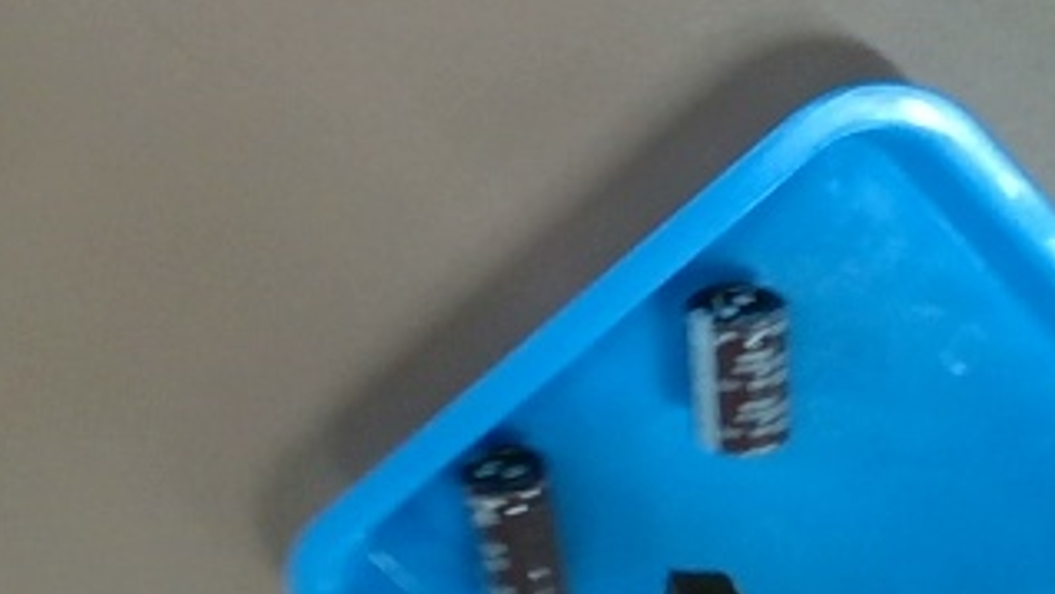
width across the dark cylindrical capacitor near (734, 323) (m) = 0.028
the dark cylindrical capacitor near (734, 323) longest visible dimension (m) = 0.052
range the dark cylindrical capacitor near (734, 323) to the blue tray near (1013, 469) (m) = 0.123
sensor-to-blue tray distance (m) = 0.419
